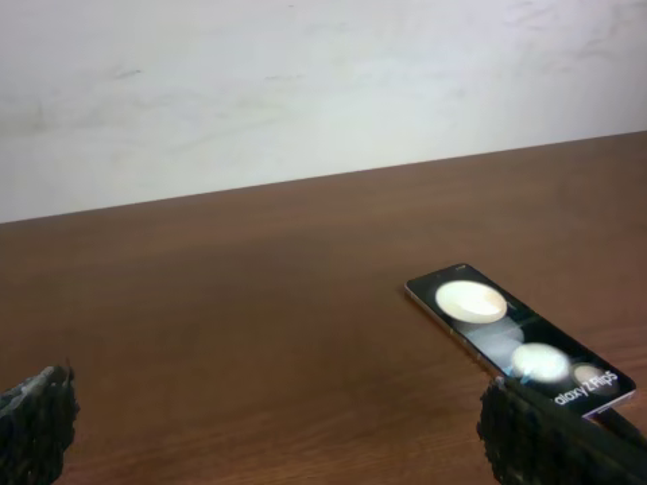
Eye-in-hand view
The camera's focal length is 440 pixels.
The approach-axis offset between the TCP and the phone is 7.2 in.
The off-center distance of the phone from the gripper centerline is 6.8 in right.
